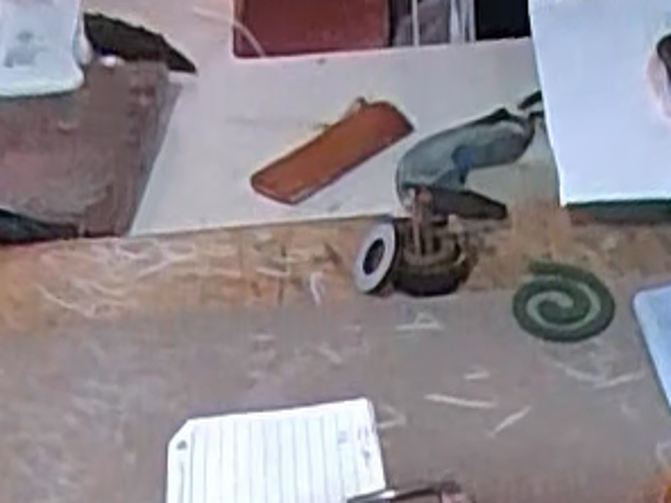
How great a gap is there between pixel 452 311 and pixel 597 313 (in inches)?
3.03

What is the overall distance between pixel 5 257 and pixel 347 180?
227mm

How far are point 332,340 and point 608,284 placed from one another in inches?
6.29

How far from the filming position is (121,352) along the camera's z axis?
27.50 inches

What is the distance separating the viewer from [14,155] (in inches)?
34.03

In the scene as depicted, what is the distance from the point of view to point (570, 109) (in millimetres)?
870

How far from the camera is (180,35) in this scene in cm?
98.2

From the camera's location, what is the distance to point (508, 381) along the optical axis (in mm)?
663

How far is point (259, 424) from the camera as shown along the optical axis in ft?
2.139

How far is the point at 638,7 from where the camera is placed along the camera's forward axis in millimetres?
886

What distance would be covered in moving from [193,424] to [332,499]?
0.083 metres

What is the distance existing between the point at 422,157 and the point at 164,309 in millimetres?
208

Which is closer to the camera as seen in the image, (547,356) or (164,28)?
(547,356)

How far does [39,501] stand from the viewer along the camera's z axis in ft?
2.068

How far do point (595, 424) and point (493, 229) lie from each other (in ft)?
0.498

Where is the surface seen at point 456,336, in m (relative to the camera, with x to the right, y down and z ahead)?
(0.064, 0.045, 0.690)

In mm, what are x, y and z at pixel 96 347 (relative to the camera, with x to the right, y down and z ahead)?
(-127, 51, 704)

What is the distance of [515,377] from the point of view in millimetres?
665

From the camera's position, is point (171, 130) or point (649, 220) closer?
point (649, 220)

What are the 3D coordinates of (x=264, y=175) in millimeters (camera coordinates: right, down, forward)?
(-47, -50, 872)

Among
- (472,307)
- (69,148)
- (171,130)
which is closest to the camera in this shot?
(472,307)

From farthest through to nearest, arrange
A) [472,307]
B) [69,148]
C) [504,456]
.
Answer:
[69,148], [472,307], [504,456]

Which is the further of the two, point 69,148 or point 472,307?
point 69,148
